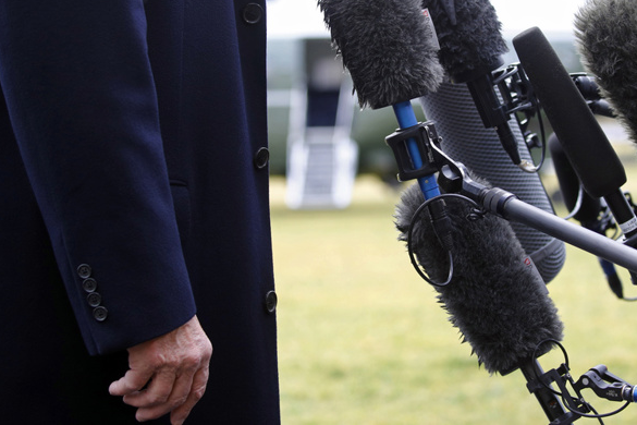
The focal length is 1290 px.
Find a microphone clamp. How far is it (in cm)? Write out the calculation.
Position in the image: (424, 147)
Edges: (408, 128), (426, 174)
Span in pixels = sqrt((426 - 408)^2 + (174 - 128)^2) = 49 px
True span ≈ 4.9 cm
Depth = focal length * true span / span in pixels = 1290 * 4.9 / 49 = 129.0 cm
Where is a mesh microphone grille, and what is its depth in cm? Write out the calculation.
Position in the image: (494, 166)
Edges: (440, 85), (562, 264)
Span in pixels = sqrt((562 - 440)^2 + (264 - 85)^2) = 217 px
True span ≈ 23.6 cm
Depth = focal length * true span / span in pixels = 1290 * 23.6 / 217 = 140.3 cm
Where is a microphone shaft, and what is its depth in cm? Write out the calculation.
Position in the image: (413, 148)
Edges: (400, 102), (431, 197)
Span in pixels = sqrt((431 - 400)^2 + (197 - 102)^2) = 100 px
True span ≈ 9.8 cm
Depth = focal length * true span / span in pixels = 1290 * 9.8 / 100 = 126.4 cm
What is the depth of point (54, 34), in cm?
103.6
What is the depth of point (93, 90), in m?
1.037
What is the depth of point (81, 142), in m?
1.033
